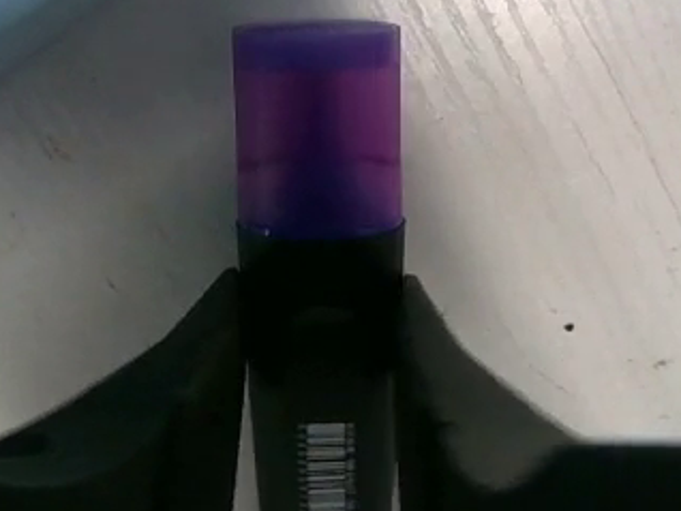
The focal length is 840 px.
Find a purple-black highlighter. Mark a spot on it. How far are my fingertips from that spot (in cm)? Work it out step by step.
Where the fingertips would meet: pixel (322, 294), depth ≈ 14.9 cm
Purple-black highlighter: pixel (318, 86), depth ≈ 11.7 cm
Ahead = object depth − fingertip depth = 11.7 − 14.9 = -3.2 cm
Right of the fingertips ≈ 0.1 cm
Down from the fingertips ≈ -3.3 cm
Total distance = √(ahead² + right² + down²) = √((-3.2)² + 0.1² + (-3.3)²) = 4.6 cm
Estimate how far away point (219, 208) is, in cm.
14.5
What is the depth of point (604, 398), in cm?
16.2
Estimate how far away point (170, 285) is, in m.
0.148
